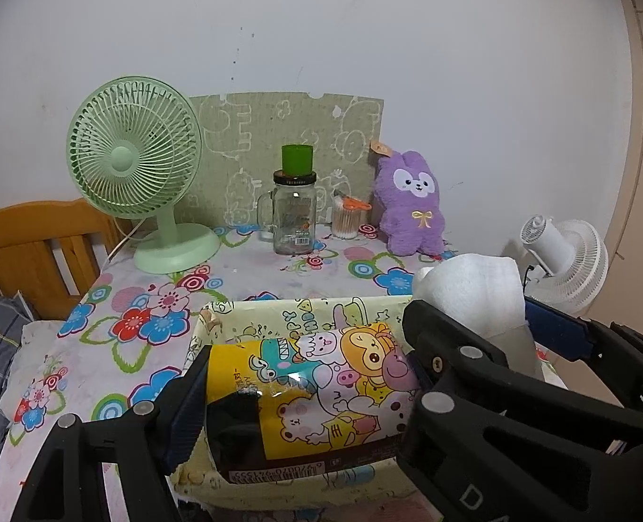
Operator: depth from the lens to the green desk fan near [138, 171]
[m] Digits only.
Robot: 0.320
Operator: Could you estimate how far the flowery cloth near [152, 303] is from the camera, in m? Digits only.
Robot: 0.378
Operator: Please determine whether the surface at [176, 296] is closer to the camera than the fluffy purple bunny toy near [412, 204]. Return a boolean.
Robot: True
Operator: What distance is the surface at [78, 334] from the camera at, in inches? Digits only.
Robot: 11.8
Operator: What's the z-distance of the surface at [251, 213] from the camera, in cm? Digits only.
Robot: 61.8
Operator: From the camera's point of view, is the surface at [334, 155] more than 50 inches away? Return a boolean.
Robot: False
